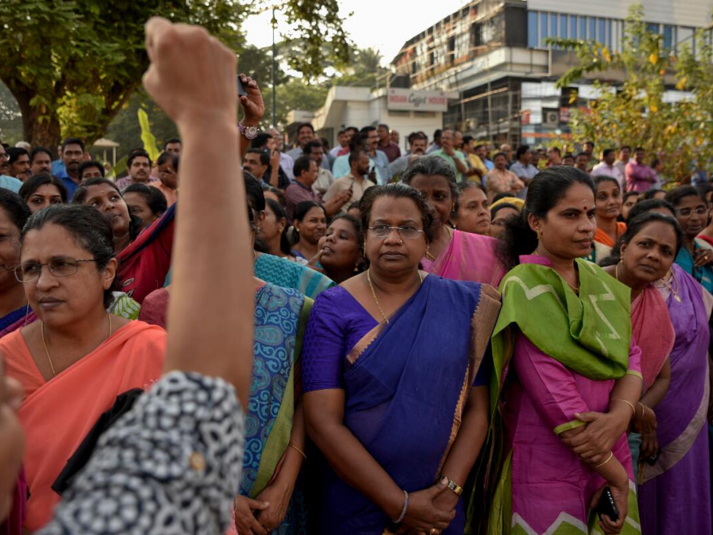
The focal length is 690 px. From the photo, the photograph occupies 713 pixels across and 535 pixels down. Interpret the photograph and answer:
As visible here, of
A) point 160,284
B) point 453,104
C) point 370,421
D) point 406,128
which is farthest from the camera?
point 453,104

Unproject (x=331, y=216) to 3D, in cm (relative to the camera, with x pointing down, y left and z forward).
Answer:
(-49, 24, 668)

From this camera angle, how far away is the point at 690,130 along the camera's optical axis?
43.8 ft

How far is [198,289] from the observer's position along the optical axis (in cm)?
104

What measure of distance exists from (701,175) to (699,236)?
9.94 metres

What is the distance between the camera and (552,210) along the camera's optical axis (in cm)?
314

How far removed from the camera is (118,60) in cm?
902

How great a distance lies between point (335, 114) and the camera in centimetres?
3123

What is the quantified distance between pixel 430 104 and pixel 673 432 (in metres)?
28.2

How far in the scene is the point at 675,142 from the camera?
13.2m

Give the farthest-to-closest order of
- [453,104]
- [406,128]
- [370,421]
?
[453,104] > [406,128] > [370,421]

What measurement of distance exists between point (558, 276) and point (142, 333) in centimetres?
177

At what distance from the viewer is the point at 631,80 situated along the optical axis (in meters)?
14.1

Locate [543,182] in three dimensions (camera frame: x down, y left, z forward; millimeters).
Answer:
(-395, -872, 3216)

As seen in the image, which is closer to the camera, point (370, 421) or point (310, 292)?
point (370, 421)

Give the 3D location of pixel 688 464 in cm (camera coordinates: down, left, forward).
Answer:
(101, -171, 355)

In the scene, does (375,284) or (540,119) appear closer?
(375,284)

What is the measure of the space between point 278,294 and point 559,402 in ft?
4.03

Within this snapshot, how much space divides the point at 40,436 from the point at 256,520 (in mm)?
892

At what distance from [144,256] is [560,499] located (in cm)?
214

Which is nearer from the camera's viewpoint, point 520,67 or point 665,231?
point 665,231

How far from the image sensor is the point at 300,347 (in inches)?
114

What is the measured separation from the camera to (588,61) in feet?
46.8
